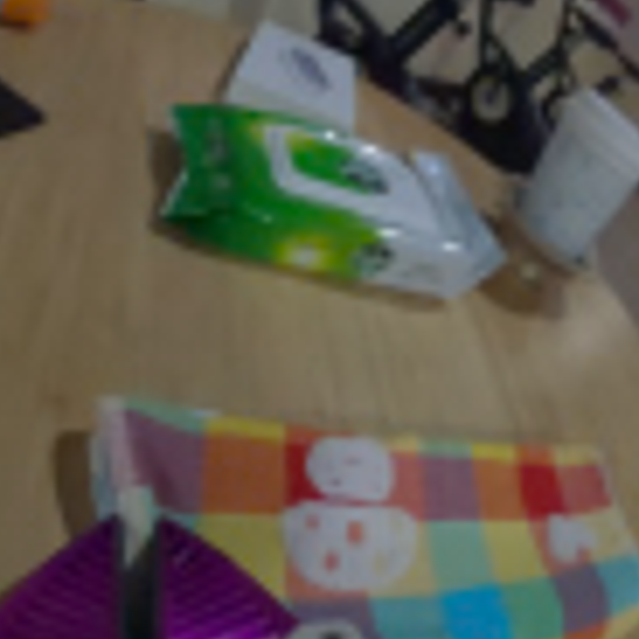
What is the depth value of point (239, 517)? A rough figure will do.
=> 22 cm
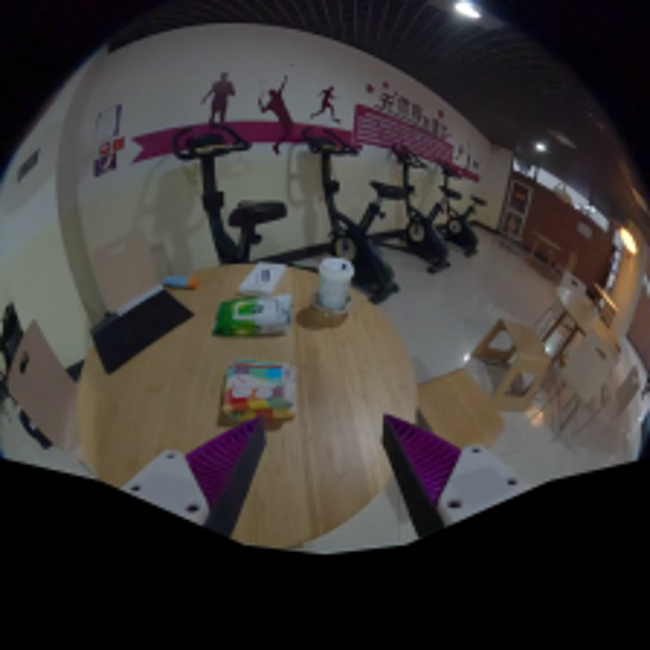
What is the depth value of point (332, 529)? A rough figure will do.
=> 30 cm
